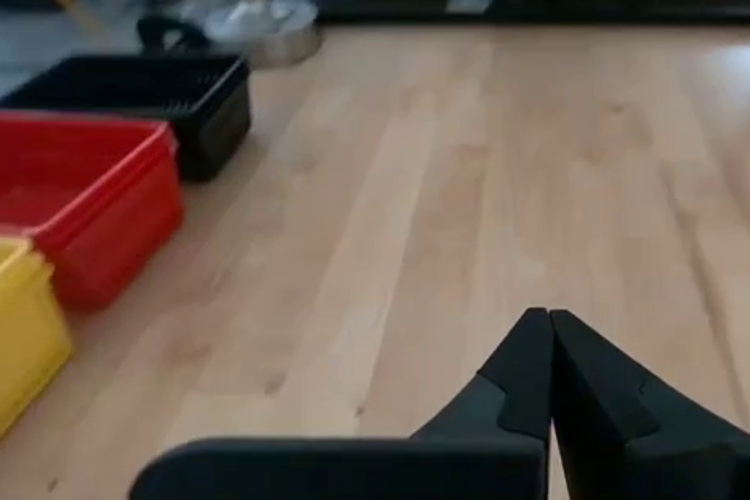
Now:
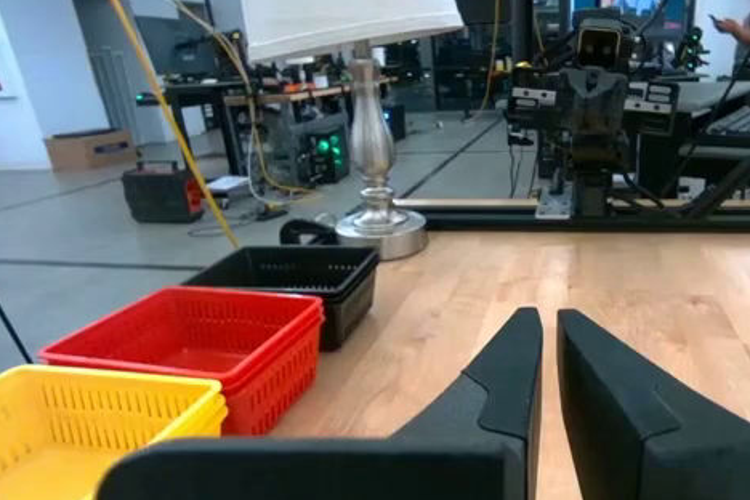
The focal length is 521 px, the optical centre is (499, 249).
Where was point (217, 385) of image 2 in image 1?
[26, 243]
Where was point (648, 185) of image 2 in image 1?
out of view
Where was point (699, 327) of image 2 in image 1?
[620, 141]
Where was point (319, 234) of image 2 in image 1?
[186, 34]
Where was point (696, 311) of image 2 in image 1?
[618, 122]
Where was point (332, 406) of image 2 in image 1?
[206, 248]
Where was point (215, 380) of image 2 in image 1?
[24, 237]
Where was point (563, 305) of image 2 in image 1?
[473, 117]
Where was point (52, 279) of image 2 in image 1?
out of view
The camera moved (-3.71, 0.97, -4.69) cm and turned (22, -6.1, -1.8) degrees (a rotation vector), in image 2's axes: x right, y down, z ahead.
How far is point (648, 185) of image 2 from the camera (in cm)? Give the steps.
Same point in image 1: out of view, so can't triangulate
Depth by eye: about 96.0 cm
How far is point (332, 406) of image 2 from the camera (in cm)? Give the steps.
Same point in image 1: (206, 248)
Lens distortion: small
With the camera's turn undone = (206, 248) rotated by (-22, 6.1, 1.8) degrees = (255, 444)
Shift in x = 255 - 332 = -77 px
Pixels from centre = 255 - 499 = -244 px
Depth = (focal length * move right - pixels from centre * move ahead) / shift = (521 * (-3.71) - (-244) * (-4.69)) / (-77) = (-1932.91 - 1144.36) / (-77) = -3077.27 / (-77) = 40.0 cm
